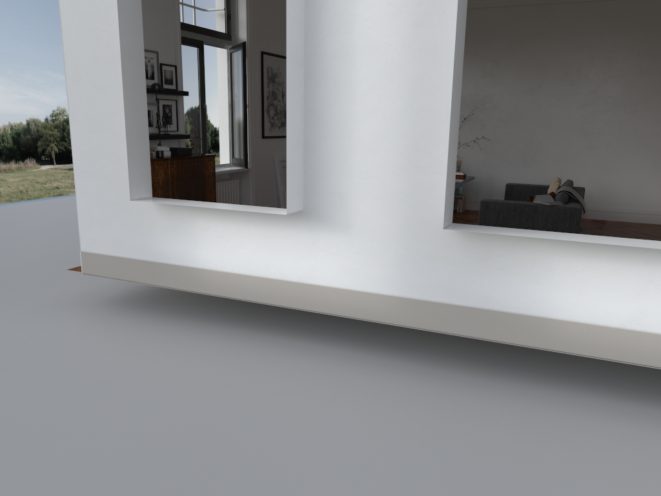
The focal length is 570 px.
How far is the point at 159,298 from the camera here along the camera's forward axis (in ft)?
21.7

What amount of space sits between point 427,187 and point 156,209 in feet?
8.81

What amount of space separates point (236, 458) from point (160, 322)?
2660mm

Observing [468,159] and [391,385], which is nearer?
[391,385]

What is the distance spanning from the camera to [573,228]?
23.4 feet

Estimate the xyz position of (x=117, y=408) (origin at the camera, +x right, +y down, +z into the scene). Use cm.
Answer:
(-152, 106, 409)

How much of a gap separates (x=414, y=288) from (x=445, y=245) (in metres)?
0.44

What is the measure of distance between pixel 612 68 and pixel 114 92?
322 inches

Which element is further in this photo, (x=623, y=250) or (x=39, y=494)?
(x=623, y=250)

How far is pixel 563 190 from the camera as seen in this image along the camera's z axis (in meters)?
7.64

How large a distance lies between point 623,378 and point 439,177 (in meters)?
2.29

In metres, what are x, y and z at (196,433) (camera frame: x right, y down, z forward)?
(-0.89, 1.14, 3.79)

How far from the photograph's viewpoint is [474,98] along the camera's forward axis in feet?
35.1

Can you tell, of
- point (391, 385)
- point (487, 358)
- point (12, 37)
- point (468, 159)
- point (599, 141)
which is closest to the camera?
point (391, 385)

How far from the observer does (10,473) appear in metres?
3.33

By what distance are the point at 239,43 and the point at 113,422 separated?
6348 millimetres

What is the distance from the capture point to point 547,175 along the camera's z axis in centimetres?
1043

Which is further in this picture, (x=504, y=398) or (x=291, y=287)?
(x=291, y=287)

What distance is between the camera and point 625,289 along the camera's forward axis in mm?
3976

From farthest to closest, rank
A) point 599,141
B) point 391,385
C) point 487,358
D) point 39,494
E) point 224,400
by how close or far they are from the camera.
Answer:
point 599,141, point 487,358, point 391,385, point 224,400, point 39,494

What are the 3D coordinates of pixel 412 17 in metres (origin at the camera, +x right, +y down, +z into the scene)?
(0.60, -1.77, 4.19)

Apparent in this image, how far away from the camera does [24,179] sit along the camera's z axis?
9.11 m

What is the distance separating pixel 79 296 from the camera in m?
6.63
